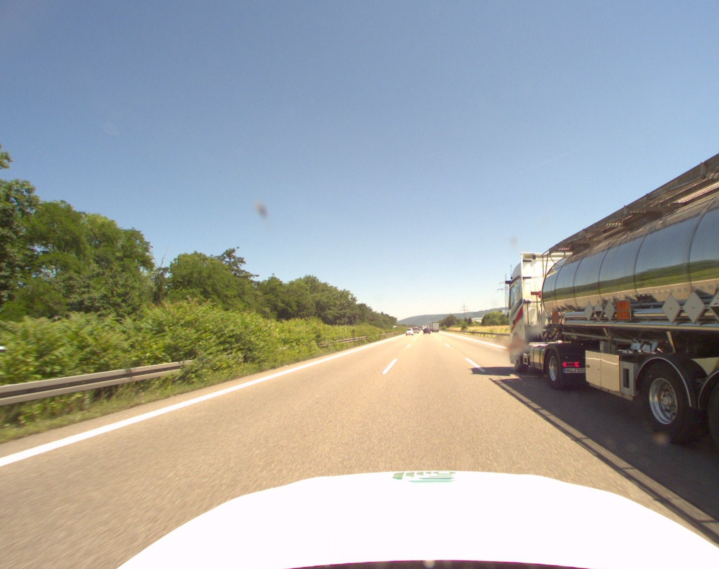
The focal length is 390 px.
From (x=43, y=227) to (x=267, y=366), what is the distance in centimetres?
4088

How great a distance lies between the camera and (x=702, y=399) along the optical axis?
145 inches

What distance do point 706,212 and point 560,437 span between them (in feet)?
10.8

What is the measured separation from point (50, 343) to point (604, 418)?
10233mm

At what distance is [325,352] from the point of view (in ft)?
78.3

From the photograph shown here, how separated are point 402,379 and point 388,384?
123cm

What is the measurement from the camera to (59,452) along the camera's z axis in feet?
18.0

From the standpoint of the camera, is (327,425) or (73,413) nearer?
(327,425)

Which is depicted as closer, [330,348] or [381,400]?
[381,400]

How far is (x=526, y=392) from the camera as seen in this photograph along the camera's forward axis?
8213mm

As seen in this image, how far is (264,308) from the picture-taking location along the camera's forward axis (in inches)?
3170

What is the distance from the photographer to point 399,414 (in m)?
6.73

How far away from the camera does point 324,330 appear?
2668 cm

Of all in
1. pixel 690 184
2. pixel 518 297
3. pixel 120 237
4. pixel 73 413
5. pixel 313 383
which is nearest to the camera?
pixel 690 184

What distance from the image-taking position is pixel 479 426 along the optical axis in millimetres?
5667

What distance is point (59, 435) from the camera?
645 cm

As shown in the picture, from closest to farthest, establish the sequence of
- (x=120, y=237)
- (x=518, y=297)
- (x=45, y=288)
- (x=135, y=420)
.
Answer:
(x=135, y=420) < (x=518, y=297) < (x=45, y=288) < (x=120, y=237)

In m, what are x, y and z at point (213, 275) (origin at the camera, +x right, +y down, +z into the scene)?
(-21.05, -1.00, 62.57)

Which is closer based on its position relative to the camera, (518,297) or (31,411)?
(31,411)

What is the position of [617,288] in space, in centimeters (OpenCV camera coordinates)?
(439, 5, 603)

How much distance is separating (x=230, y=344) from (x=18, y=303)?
3305cm

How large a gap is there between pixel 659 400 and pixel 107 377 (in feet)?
32.6

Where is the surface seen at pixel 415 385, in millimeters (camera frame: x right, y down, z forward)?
(1558, 2687, 10085)
